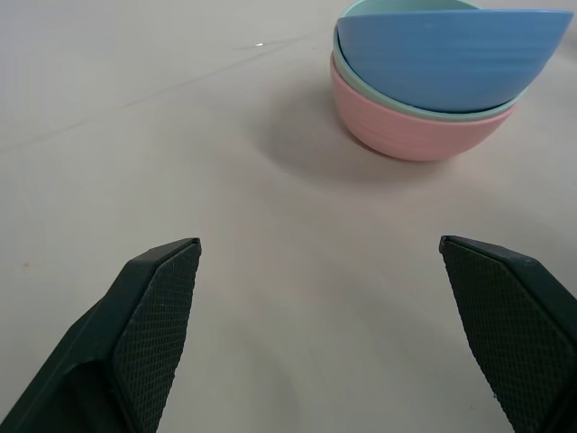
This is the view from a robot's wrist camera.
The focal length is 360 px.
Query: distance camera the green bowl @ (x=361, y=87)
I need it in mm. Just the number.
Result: 219
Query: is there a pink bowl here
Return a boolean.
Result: true
